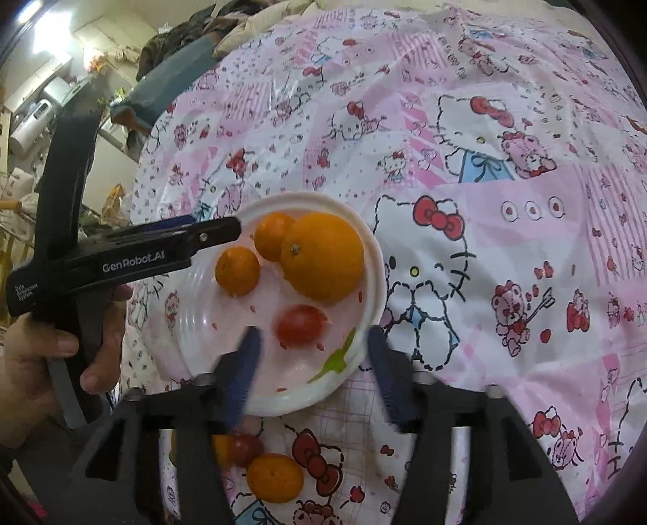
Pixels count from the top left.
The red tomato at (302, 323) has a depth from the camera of 186 millimeters.
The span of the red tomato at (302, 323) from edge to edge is 41 millimeters.
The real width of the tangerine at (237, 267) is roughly 44 millimeters.
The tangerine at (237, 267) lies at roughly 217 millimeters from the camera.
